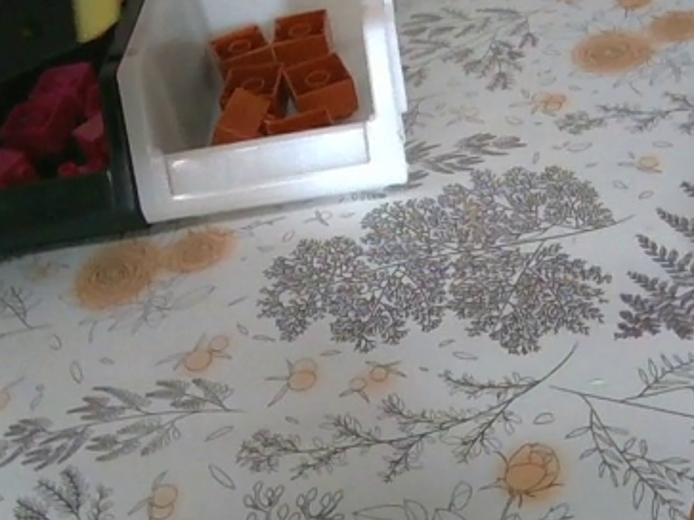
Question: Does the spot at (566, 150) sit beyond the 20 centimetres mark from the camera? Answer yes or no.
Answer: Yes.

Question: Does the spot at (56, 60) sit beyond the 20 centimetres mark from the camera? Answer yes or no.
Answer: Yes.

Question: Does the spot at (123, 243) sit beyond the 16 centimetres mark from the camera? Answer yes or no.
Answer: Yes.

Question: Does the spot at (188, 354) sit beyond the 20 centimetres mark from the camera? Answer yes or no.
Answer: Yes.

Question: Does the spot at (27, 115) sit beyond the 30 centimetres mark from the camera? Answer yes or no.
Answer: Yes.

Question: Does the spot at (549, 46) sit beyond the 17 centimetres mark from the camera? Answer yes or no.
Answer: Yes.

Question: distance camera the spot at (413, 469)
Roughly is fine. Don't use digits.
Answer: Twenty-six centimetres.

